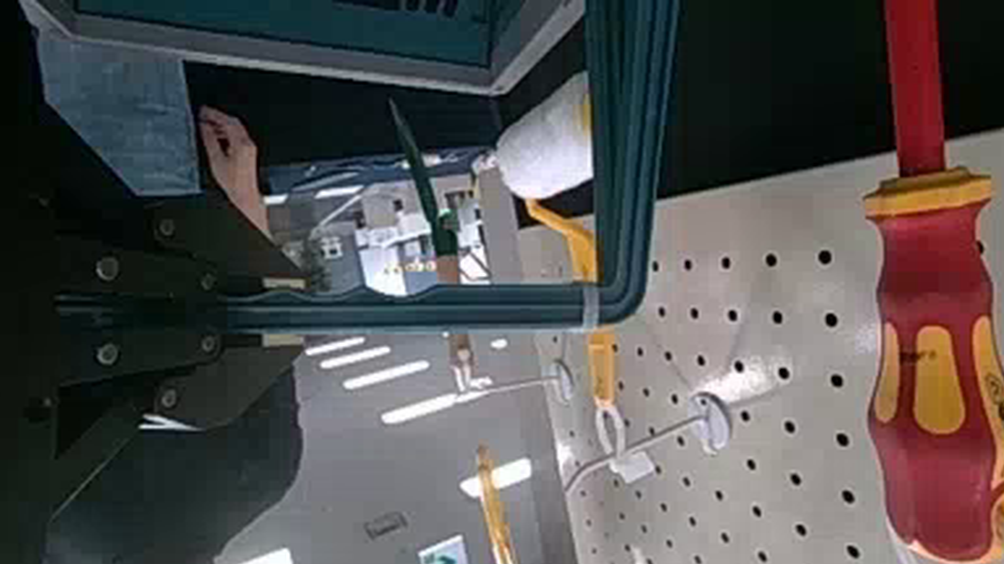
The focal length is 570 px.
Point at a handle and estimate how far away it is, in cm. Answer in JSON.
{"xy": [947, 421], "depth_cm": 13.0}
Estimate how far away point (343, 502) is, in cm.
281.3
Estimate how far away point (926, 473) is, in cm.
13.5
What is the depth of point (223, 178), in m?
1.004
